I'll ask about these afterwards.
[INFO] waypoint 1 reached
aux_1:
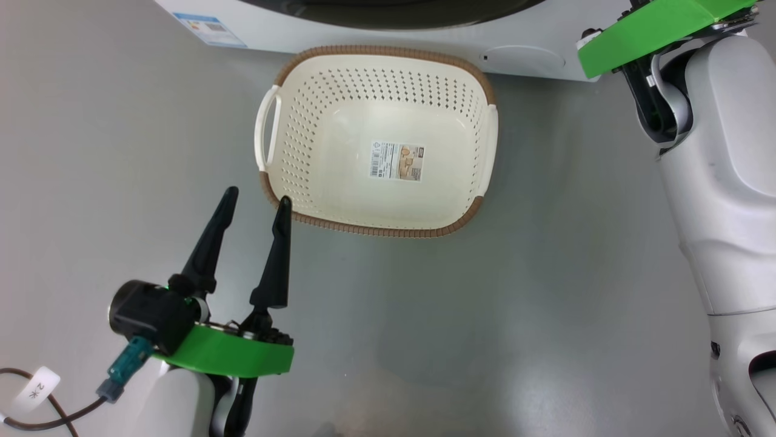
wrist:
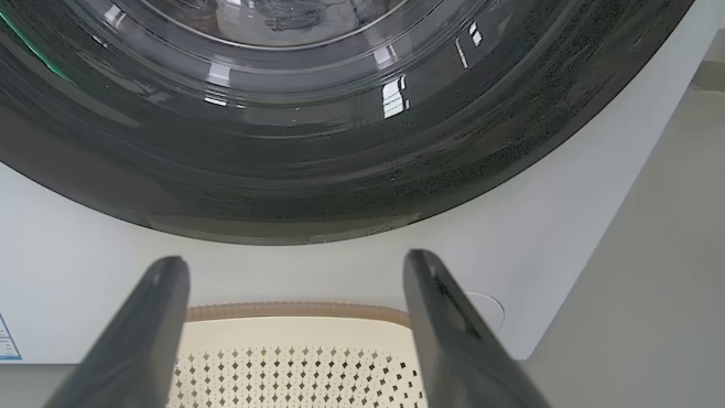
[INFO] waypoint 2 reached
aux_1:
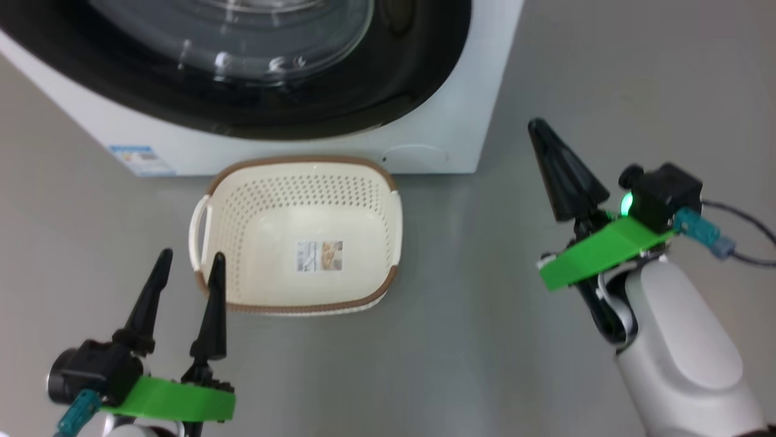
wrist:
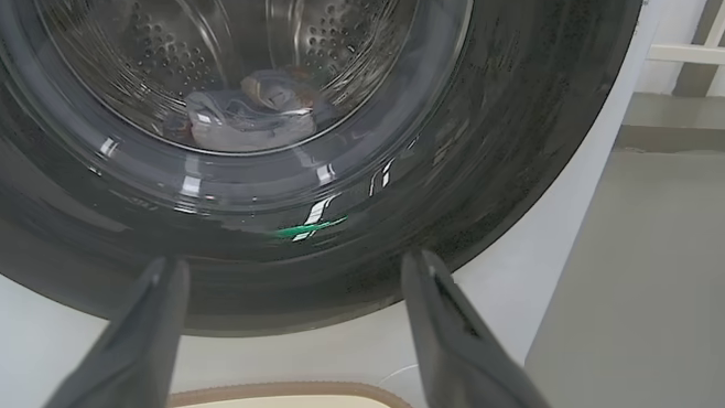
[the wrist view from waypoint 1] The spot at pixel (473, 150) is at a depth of 13.7 inches.
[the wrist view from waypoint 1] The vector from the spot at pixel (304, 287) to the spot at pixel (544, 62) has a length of 10.2 inches.
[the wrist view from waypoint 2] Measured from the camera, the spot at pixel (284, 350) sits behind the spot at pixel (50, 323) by 2.8 inches.
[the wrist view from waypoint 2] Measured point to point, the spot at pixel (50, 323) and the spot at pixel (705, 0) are 58.8 inches apart.
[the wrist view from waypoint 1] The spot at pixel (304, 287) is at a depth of 18.1 inches.
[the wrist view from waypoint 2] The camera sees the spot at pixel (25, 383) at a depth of 17.4 inches.
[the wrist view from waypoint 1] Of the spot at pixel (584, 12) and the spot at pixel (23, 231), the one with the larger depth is the spot at pixel (23, 231).
